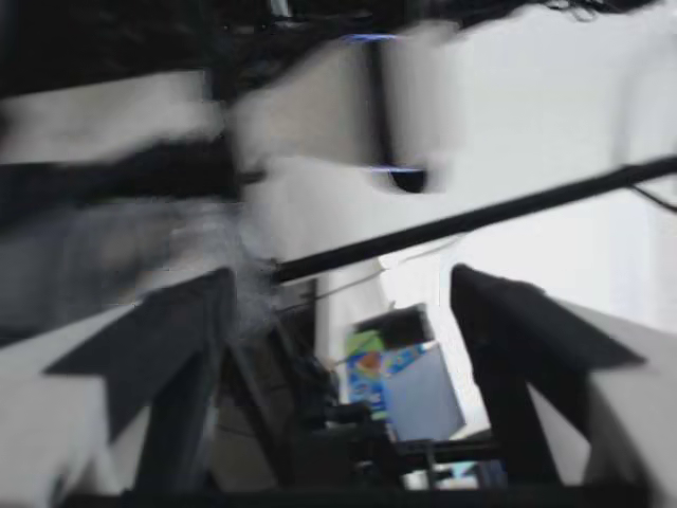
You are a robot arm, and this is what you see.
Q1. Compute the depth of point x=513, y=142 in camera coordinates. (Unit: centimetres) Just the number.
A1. 83.5

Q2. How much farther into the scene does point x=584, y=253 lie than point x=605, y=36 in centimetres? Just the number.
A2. 33.1

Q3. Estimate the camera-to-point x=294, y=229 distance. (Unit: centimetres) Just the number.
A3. 85.2

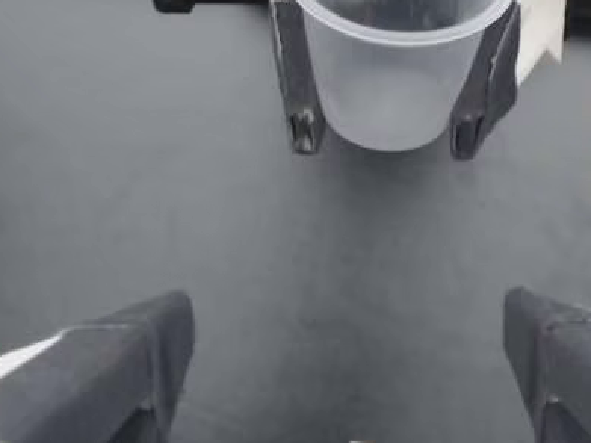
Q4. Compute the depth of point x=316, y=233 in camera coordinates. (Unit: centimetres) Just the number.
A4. 41.0

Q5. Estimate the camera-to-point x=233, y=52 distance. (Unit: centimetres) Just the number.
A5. 50.9

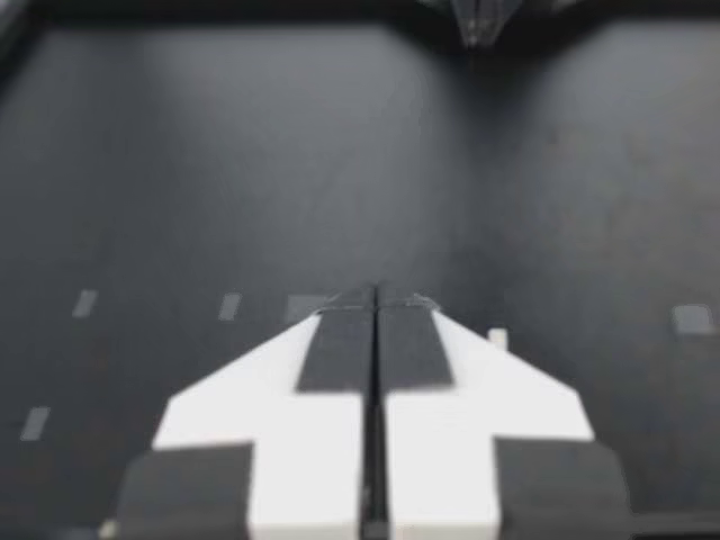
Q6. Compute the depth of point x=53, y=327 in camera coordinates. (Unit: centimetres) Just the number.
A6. 41.8

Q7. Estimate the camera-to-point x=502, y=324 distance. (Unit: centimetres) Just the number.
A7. 39.1

